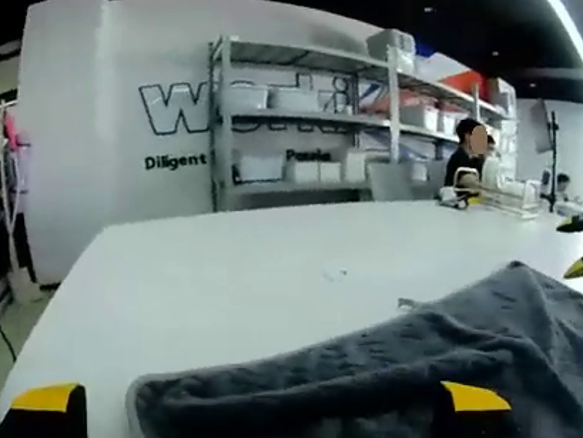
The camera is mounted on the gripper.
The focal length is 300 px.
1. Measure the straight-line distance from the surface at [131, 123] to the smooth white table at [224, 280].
2.29 m
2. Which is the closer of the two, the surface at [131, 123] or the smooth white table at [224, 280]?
The smooth white table at [224, 280]
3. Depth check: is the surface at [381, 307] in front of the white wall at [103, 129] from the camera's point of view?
Yep
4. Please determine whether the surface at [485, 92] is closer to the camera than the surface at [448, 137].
Nope
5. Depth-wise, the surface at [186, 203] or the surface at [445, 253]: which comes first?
The surface at [445, 253]
